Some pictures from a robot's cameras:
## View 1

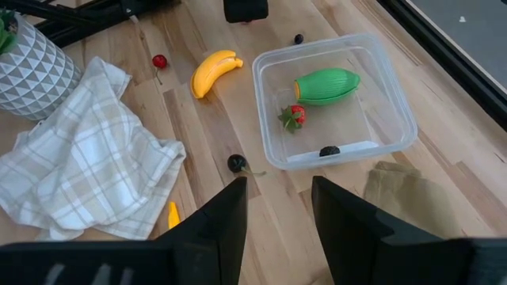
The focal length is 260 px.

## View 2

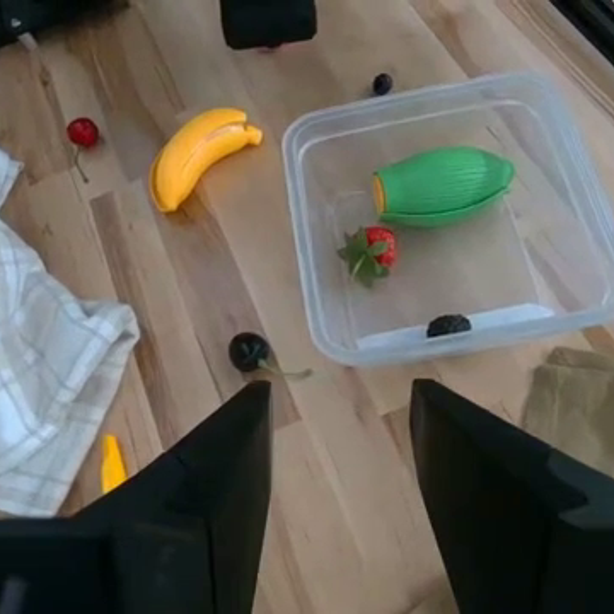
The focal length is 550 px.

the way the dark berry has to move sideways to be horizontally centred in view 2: left.
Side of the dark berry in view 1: right.
